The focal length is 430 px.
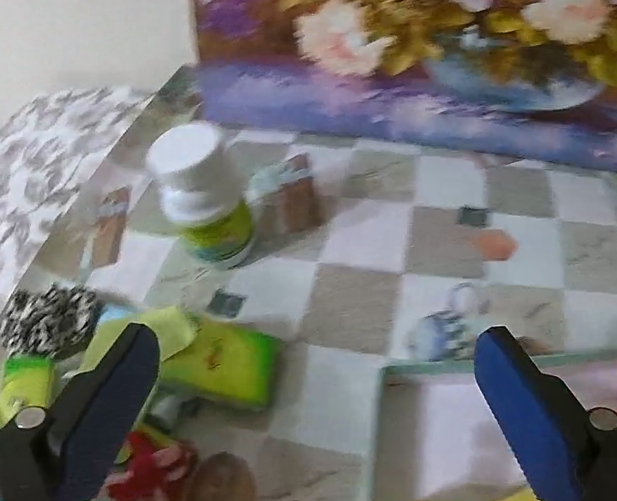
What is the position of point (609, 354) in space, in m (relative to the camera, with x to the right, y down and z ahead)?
(0.191, 0.072, 0.223)

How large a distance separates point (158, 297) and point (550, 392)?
11.73 inches

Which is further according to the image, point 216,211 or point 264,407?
point 216,211

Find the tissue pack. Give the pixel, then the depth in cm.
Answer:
(228,365), 25.1 cm

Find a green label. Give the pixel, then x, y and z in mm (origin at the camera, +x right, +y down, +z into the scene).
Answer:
[220, 235], at (-62, -10, 301)

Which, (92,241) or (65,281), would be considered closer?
(65,281)

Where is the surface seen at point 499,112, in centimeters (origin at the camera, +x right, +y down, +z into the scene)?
(17.6, -12.4, 35.7)

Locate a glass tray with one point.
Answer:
(597, 386)

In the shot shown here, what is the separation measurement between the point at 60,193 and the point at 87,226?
3.58 inches

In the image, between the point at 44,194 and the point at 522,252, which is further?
the point at 44,194

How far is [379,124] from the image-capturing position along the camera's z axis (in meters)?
0.401

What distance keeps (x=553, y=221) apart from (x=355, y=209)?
17.1cm

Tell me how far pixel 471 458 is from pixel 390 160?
268mm

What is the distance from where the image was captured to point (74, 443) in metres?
0.067

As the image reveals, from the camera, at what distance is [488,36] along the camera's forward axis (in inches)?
12.51

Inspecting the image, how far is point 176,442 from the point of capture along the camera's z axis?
0.250 meters

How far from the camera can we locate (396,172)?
0.379m

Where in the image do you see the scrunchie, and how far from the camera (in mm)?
[51, 319], 279 mm

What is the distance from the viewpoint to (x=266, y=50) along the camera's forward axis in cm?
38.5

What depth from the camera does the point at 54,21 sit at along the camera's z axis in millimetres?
513

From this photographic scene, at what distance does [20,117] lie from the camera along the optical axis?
1.811ft
